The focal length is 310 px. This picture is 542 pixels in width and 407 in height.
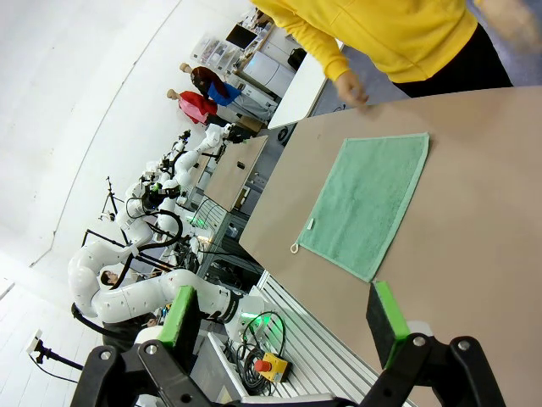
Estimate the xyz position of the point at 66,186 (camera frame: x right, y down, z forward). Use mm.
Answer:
(-3174, -331, 4002)

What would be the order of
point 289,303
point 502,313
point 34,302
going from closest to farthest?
1. point 502,313
2. point 289,303
3. point 34,302

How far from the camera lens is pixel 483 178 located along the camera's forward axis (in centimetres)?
44.6

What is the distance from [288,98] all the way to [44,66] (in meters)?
4.15

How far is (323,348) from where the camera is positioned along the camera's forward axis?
2.568 feet

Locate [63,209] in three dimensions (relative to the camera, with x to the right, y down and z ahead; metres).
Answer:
(-3.259, 0.034, 4.025)

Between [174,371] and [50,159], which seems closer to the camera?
[174,371]

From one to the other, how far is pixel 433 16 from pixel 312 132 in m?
0.64

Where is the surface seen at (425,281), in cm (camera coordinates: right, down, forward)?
(26.3, 12.7, 47.5)

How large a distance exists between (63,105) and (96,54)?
3.039ft

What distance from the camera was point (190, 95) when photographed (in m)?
4.51

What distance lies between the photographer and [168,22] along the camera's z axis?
13.575 feet

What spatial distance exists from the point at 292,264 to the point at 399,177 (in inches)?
15.12

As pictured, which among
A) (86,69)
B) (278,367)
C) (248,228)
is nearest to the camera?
(278,367)

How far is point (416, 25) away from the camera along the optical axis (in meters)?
0.57

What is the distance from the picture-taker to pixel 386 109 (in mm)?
781

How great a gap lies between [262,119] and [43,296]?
4113mm

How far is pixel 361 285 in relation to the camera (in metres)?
0.60

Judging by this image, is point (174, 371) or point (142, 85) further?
point (142, 85)

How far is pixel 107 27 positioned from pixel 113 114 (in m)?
1.45

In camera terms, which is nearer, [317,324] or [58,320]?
[317,324]

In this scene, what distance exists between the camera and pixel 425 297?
460mm

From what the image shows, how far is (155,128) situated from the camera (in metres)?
4.47
